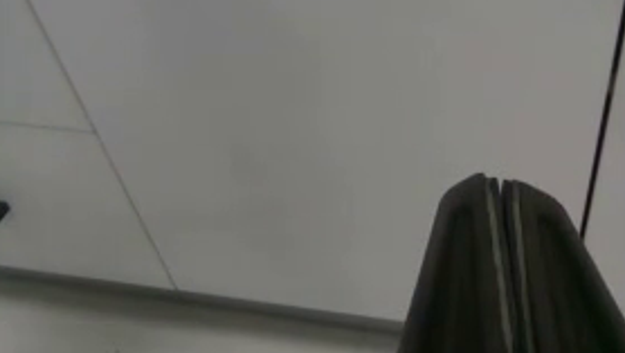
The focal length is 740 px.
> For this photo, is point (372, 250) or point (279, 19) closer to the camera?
point (279, 19)
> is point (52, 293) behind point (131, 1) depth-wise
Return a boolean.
true
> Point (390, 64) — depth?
49 cm
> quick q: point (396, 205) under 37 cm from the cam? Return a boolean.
false
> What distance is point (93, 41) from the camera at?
54 cm
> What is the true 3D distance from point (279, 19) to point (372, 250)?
25 cm
